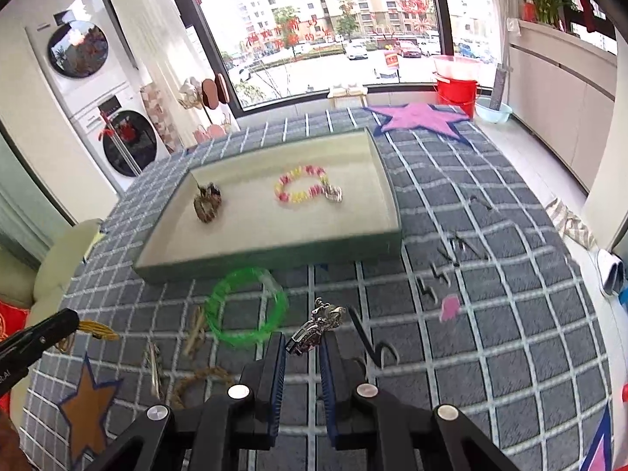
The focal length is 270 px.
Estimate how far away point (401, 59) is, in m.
1.410
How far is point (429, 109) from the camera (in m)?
0.406
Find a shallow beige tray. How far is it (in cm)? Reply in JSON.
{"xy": [257, 230], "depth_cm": 29.4}
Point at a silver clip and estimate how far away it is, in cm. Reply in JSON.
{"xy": [327, 317], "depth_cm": 13.4}
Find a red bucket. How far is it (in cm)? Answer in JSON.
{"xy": [453, 91], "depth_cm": 124.3}
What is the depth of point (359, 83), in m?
1.508
